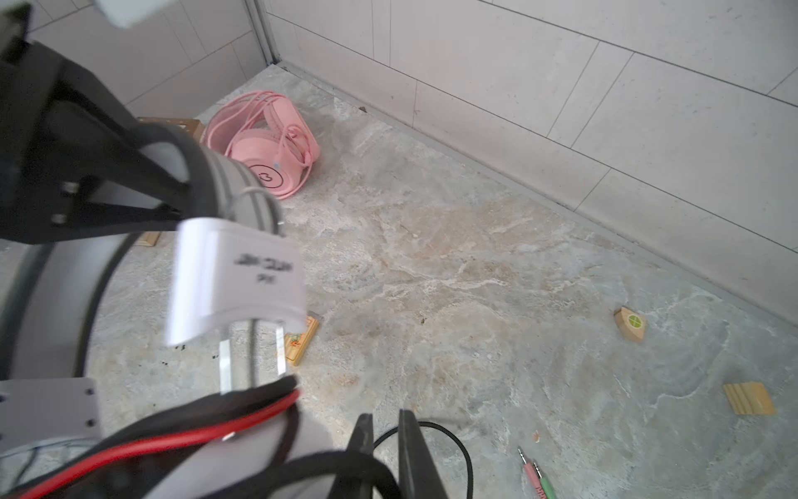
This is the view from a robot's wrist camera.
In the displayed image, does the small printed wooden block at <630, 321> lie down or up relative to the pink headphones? down
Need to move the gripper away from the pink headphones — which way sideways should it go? right
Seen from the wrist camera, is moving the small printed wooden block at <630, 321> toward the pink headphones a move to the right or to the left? left
